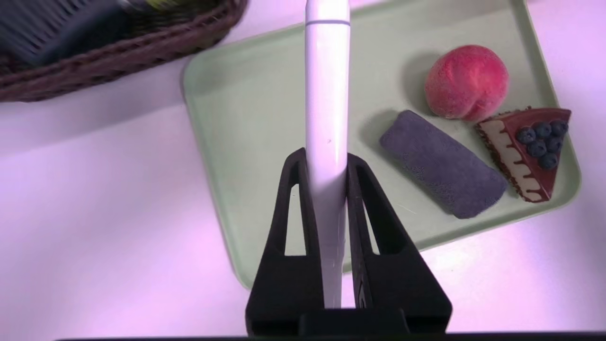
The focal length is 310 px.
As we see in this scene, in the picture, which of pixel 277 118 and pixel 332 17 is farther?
pixel 277 118

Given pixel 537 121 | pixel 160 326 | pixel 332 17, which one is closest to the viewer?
pixel 332 17

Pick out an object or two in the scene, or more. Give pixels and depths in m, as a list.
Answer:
- white pen (327, 94): 0.108 m

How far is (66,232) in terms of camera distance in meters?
0.328

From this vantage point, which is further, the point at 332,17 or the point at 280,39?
the point at 280,39

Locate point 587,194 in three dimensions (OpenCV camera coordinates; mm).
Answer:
(313, 24, 332)

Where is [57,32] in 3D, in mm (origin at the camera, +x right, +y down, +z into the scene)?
(-214, -122, 264)

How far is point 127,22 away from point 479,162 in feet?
1.180

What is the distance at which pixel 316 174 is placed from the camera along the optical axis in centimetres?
11.5

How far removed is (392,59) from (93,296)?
0.416 meters

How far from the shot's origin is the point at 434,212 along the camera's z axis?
329mm

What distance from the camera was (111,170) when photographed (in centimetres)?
33.1

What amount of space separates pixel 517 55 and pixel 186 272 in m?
0.435

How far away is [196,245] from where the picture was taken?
32.8 cm

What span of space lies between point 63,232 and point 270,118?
257mm

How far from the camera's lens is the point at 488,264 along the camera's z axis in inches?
12.92

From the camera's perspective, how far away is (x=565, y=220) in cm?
33.0

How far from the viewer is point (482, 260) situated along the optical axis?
1.078ft
